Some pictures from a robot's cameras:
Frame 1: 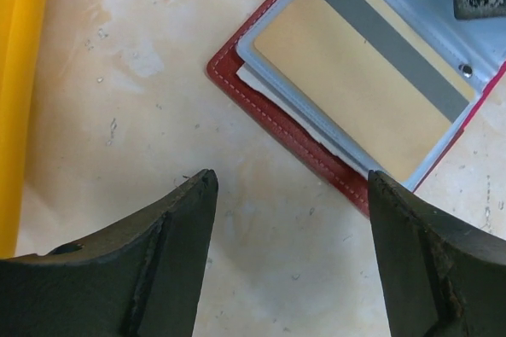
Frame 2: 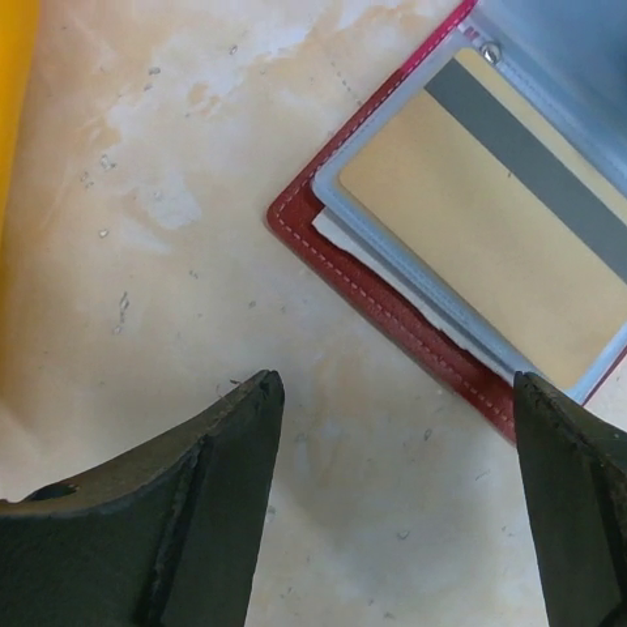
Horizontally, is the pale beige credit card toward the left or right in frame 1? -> right
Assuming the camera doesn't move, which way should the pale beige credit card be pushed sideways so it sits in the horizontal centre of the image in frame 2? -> left
